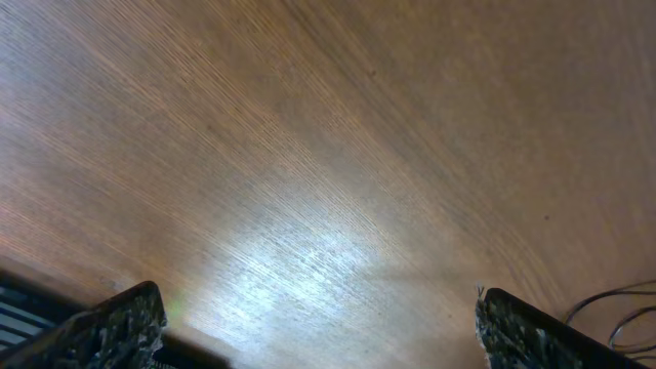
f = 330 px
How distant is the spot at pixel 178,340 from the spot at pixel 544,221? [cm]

About 40.4 cm, straight-line.

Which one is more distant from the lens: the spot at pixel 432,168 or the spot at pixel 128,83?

The spot at pixel 432,168 is further.

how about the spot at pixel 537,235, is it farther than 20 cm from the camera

Yep

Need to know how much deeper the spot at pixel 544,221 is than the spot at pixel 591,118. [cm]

Roughly 5.6 cm.

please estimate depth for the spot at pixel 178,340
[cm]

35.5 cm, roughly.

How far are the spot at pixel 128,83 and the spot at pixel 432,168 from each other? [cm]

About 23.7 cm, straight-line.

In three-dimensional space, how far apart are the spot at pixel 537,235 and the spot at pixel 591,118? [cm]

12.8 cm

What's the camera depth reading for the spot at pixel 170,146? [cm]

It's 24.5 cm away.

